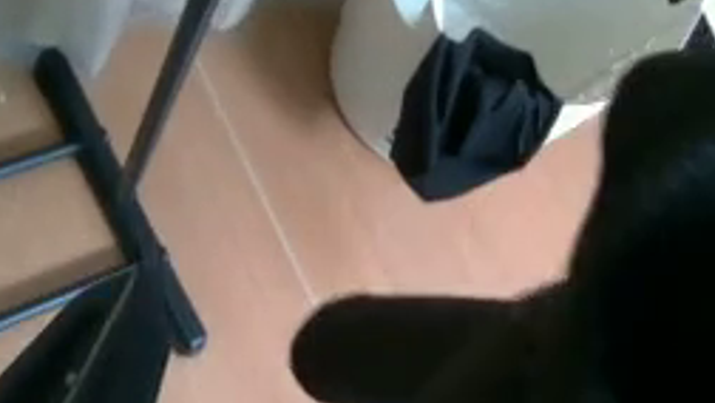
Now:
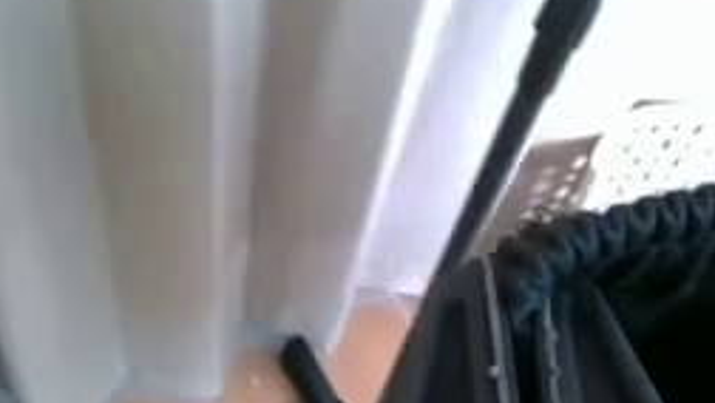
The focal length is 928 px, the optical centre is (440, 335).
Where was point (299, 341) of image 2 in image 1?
[56, 56]
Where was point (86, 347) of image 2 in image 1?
out of view
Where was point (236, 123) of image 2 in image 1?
out of view
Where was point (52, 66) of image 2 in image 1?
out of view
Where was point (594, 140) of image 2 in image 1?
out of view
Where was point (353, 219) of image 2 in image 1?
out of view
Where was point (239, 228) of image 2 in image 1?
out of view
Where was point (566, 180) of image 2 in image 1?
out of view
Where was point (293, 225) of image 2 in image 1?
out of view
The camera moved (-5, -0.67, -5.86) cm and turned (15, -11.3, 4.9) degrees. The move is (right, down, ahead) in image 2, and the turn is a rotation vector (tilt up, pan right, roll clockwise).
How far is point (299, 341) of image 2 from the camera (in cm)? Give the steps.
Same point in image 1: (56, 56)
Lens distortion: small
Without the rotation = (56, 56) rotated by (-15, 11.3, -4.9) degrees = (257, 339)
Shift in x = 257 - 299 = -42 px
Pixels from centre = 257 - 440 = -183 px
Depth = (focal length × move right - pixels from centre × move ahead) / shift = (928 × (-5) - (-183) × (-5.86)) / (-42) = (-4640 - 1072.38) / (-42) = -5712.38 / (-42) = 136.0 cm
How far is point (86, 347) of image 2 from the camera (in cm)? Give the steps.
Same point in image 1: out of view, so can't triangulate
Estimated depth ≈ 102.3 cm
